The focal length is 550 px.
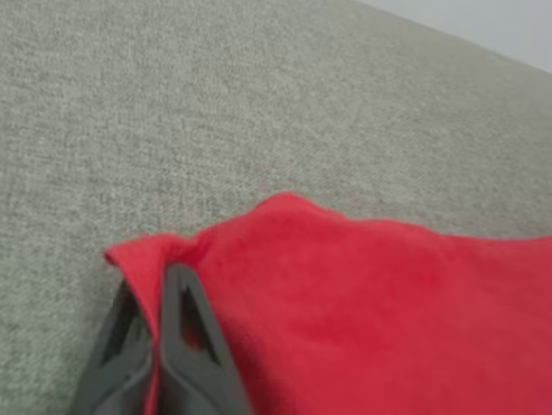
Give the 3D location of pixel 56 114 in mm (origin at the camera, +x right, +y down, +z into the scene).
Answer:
(-49, -21, 119)

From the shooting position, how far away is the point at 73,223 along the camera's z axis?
101 millimetres

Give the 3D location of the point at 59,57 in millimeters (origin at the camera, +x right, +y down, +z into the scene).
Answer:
(-54, -38, 134)

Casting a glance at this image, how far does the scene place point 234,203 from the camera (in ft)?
0.423

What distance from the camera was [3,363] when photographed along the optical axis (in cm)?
7.7

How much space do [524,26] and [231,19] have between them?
1.428 feet

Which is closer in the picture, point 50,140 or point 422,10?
point 50,140

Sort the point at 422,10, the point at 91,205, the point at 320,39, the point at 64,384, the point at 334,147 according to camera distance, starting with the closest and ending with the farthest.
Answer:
the point at 64,384
the point at 91,205
the point at 334,147
the point at 320,39
the point at 422,10

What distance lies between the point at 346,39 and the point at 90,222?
0.160 m

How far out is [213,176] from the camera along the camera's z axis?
132 mm

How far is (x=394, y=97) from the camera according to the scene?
21.4 centimetres

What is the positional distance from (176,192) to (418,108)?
123mm

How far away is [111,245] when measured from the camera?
0.102 m

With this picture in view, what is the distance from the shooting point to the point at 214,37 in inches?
7.10

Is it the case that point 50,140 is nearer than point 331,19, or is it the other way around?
point 50,140

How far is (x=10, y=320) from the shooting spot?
0.268 feet

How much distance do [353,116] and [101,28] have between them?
0.272ft
